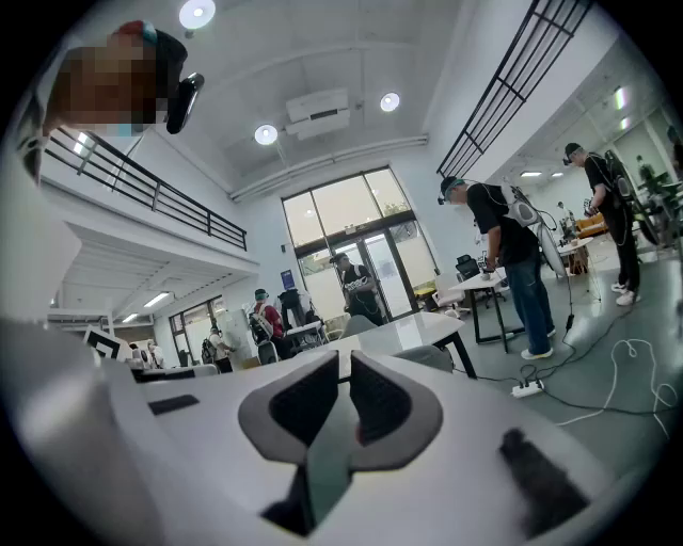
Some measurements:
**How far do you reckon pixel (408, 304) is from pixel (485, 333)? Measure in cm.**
It comes to 246 cm.

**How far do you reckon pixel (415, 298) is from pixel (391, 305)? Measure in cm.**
It comes to 70 cm.

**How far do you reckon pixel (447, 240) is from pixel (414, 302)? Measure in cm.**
It comes to 193 cm.

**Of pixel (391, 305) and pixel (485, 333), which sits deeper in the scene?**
Probably pixel (391, 305).

